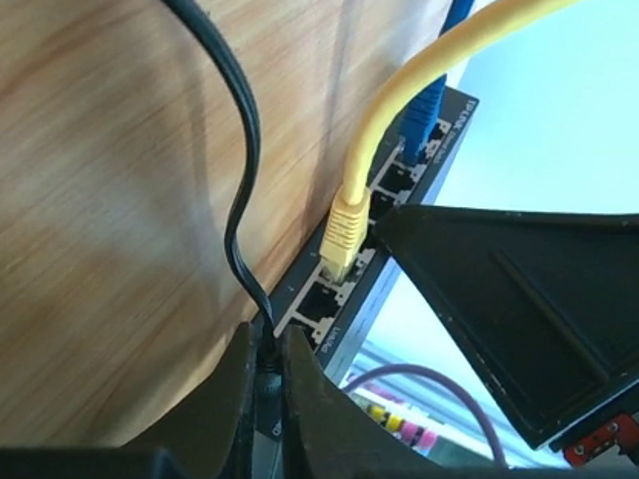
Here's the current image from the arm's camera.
What distance separates the spot at pixel 542,360 from the camera?
Answer:
15.7 cm
depth from camera for the spot at pixel 106,152
Answer:
6.8 cm
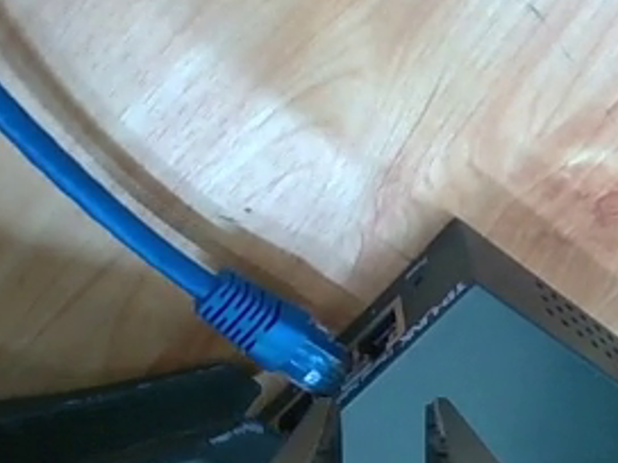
What distance separates the spot at pixel 460,314 from the camera?
Answer:
17.2 cm
depth from camera for the spot at pixel 273,253
Answer:
19.4 cm
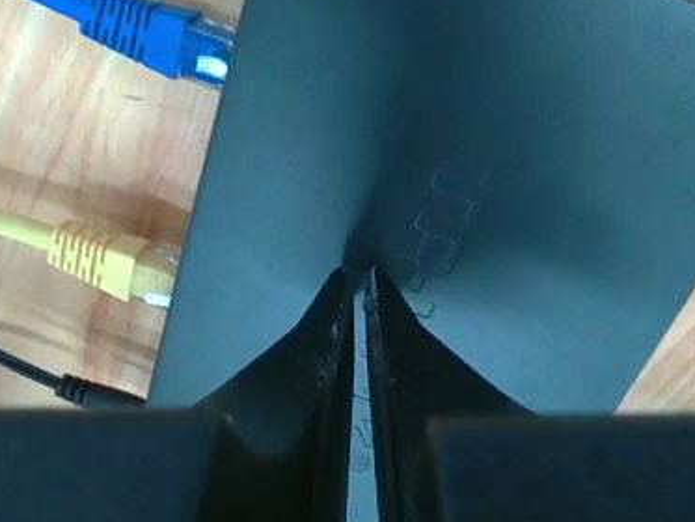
What distance separates the spot at pixel 204,278 from the camera?
Answer:
15.7 cm
depth from camera for the spot at pixel 388,114
Answer:
13.1 cm
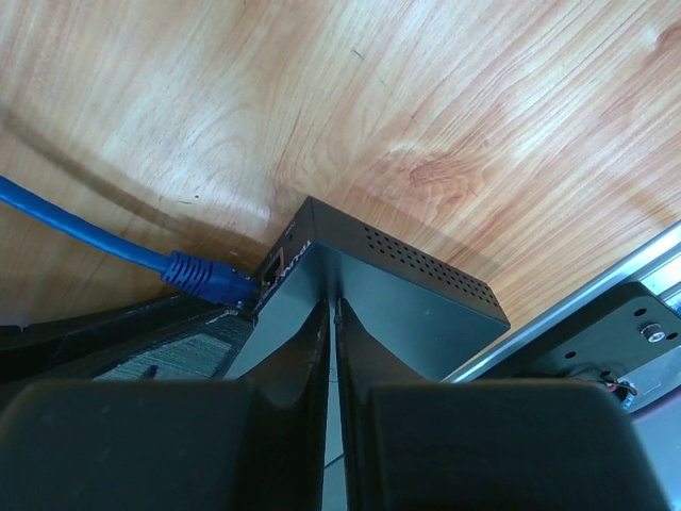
What distance separates the spot at pixel 370,40 from the camera?
Answer:
11.6 cm
depth from camera for the spot at pixel 486,357
Answer:
23.8 cm
